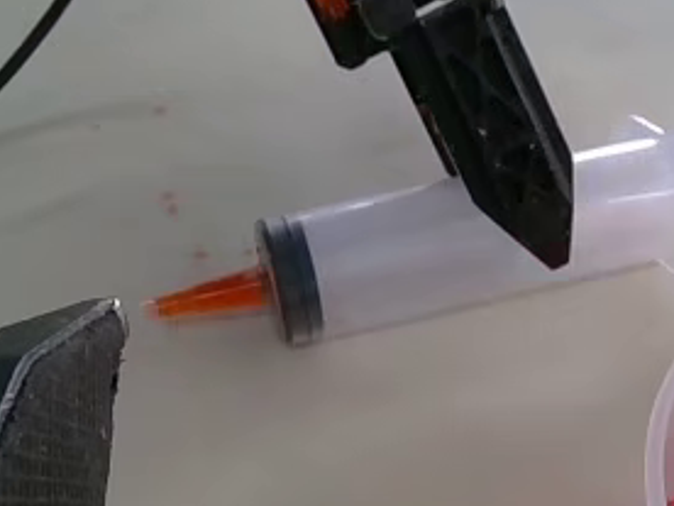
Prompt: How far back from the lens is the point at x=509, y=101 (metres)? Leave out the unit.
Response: 0.246

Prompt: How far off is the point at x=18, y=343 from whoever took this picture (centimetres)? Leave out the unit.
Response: 8.1

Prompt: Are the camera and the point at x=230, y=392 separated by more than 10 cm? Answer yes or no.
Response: yes

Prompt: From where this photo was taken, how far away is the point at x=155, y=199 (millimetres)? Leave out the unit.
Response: 331

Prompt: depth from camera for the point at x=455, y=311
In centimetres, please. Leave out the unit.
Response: 29.9

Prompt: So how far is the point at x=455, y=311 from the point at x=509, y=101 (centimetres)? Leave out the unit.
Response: 7.8

